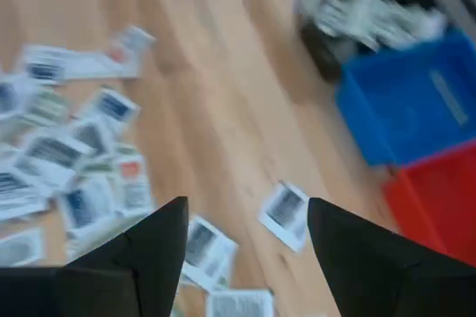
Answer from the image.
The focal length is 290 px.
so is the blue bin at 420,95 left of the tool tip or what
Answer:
No.
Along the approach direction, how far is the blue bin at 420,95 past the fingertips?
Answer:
25.5 centimeters.
